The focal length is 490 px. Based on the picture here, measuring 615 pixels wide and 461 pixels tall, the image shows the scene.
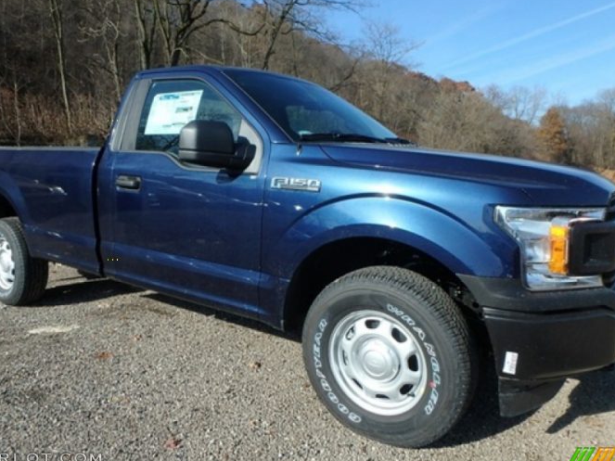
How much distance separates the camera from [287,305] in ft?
9.18

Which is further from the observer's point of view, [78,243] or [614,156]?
[614,156]

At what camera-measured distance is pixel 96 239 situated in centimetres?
361

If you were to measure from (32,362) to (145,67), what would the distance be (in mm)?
15442

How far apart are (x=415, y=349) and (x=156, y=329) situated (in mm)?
2266

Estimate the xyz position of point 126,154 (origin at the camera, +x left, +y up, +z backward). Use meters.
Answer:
(1.30, 0.55, -3.43)

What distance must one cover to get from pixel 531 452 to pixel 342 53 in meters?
20.8

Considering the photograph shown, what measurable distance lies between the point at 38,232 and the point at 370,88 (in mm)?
26838

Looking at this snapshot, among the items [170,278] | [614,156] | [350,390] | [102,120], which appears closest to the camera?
[350,390]

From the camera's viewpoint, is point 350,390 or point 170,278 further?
point 170,278

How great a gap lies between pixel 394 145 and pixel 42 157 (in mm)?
2886

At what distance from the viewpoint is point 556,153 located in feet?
222

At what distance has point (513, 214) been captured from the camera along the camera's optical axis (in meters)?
2.14

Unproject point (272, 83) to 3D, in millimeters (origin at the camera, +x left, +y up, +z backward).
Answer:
(251, 1050, -3412)

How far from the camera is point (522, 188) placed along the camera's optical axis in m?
2.18

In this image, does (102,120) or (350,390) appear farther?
(102,120)

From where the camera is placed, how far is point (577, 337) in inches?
86.5

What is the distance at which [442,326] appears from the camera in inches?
89.2

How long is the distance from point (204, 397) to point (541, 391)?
1.80 m

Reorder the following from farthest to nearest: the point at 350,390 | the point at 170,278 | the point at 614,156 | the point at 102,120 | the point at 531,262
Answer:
the point at 614,156
the point at 102,120
the point at 170,278
the point at 350,390
the point at 531,262

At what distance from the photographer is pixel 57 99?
18092mm

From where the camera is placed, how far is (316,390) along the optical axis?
2670 mm

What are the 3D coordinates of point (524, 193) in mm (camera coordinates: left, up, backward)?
(-954, 165, -2162)
